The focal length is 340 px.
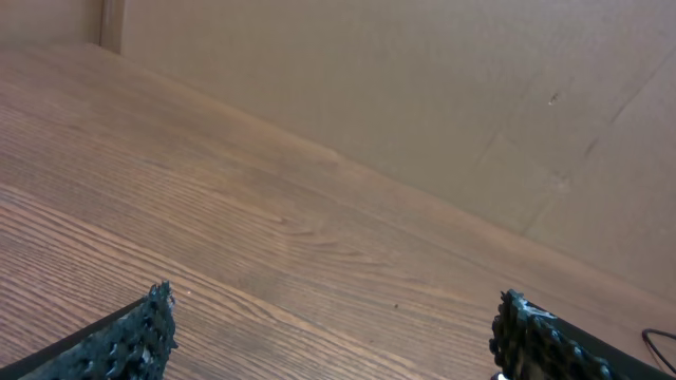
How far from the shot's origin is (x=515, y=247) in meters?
0.576

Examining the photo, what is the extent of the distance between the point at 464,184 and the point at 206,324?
490mm

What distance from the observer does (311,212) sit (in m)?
0.437

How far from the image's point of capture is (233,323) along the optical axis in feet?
0.886

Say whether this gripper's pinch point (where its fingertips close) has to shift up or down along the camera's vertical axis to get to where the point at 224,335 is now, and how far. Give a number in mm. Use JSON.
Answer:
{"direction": "down", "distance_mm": 77}

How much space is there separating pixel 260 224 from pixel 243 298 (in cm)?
10.5

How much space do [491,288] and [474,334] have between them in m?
0.104

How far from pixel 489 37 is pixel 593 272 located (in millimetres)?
448

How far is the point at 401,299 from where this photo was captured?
0.367 meters

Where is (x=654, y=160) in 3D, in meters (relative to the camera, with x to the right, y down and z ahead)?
(0.503, -0.047, 0.541)

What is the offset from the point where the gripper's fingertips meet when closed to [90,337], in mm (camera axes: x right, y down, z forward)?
(-48, -5, -28)

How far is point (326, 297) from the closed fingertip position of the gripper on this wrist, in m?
0.244

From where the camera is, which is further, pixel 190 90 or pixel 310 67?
pixel 190 90

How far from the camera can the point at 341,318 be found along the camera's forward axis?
31.5 centimetres

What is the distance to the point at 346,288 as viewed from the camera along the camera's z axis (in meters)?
0.349

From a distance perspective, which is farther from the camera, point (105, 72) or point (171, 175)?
point (105, 72)

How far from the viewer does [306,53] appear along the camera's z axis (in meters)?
0.561

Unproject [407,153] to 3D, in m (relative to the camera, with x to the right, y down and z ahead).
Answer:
(0.120, -0.065, 0.604)

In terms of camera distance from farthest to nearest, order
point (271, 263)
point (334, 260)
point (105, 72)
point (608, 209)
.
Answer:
1. point (608, 209)
2. point (105, 72)
3. point (334, 260)
4. point (271, 263)

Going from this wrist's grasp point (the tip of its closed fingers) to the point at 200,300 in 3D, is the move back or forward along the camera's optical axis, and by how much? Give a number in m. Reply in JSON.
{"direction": "forward", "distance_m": 0.181}

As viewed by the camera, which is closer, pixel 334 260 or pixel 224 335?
pixel 224 335

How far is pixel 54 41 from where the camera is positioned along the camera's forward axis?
56.1 cm

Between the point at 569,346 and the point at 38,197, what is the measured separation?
0.388 m

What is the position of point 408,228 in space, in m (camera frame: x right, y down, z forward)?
(0.100, 0.055, 0.496)

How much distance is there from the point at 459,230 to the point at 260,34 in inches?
17.96

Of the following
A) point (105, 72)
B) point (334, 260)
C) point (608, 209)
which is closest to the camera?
point (334, 260)

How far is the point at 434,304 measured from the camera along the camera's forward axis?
379 millimetres
